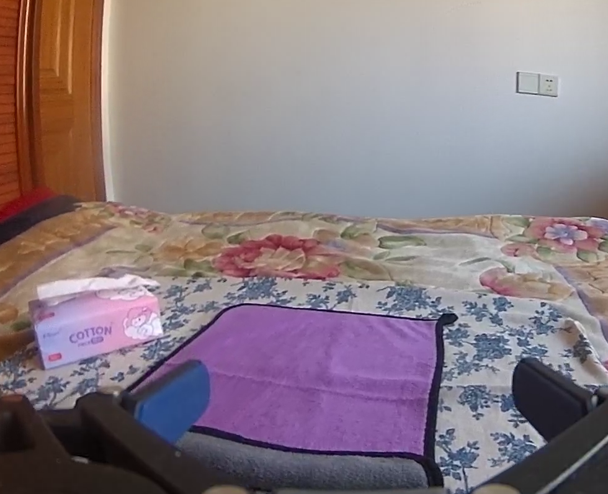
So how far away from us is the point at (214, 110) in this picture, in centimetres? approx. 190.0 centimeters
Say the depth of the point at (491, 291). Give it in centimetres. approx. 69.6 centimeters
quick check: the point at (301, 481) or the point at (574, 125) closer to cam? the point at (301, 481)
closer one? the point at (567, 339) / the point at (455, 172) the point at (567, 339)
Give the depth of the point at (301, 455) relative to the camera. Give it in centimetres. approx. 31.7 centimeters
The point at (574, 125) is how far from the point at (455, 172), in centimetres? approx. 52.6 centimeters
